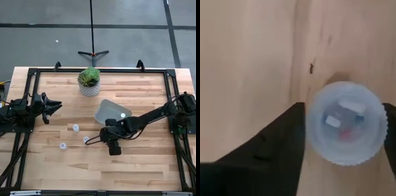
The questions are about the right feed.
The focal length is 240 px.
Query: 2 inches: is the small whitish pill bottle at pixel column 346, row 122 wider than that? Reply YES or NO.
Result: NO
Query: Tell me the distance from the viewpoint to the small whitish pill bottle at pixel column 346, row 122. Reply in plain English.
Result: Approximately 3.6 inches.
